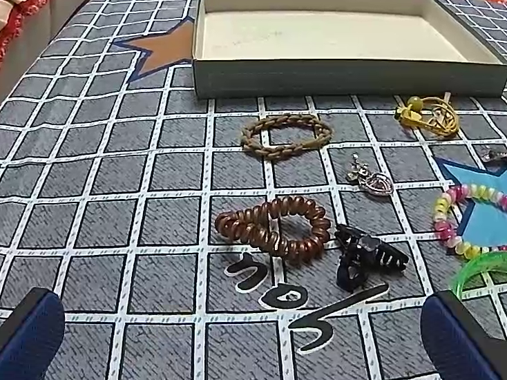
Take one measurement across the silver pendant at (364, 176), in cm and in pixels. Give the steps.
Physical size ≈ 3.2 cm
Endpoints: (350, 166), (390, 195)
Size in the image = √((390 - 350)² + (195 - 166)²) = 49 px
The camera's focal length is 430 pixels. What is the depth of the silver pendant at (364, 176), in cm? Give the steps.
Distance = focal length · physical size / size in the image = 430 · 3.2 / 49 = 28.1 cm
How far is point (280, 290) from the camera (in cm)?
20.6
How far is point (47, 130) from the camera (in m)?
0.32
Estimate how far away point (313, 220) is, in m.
0.23
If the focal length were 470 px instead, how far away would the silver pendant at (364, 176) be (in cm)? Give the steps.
Distance = focal length · physical size / size in the image = 470 · 3.2 / 49 = 30.7 cm
